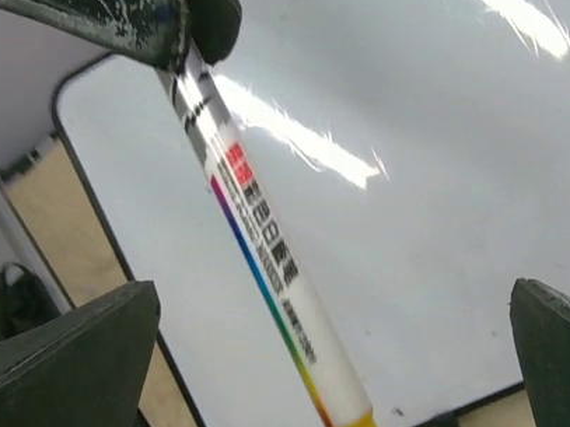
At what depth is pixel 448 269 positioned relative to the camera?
355 millimetres

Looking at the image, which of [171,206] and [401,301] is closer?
[401,301]

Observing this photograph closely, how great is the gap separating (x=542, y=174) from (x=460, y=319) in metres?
0.098

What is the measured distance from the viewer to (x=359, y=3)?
0.353 meters

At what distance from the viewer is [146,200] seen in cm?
39.5

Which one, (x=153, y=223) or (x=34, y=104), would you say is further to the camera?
(x=34, y=104)

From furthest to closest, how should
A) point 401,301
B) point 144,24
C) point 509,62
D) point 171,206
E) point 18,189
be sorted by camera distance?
point 18,189 > point 171,206 > point 401,301 > point 509,62 > point 144,24

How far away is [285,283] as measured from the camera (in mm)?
123

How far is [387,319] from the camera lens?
1.200ft

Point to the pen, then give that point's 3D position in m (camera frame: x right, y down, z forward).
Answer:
(272, 268), at (-0.002, 0.011, 0.123)

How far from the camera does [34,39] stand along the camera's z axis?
663 millimetres

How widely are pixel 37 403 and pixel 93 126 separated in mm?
332

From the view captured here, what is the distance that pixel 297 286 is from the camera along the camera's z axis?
0.405ft

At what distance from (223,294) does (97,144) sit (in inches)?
4.95

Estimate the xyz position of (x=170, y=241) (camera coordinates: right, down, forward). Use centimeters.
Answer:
(-7.2, 1.7, 39.4)

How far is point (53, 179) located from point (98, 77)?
281 mm

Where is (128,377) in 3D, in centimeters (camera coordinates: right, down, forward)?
(-3.2, 3.3, 12.8)

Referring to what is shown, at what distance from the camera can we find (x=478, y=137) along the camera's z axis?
1.127ft
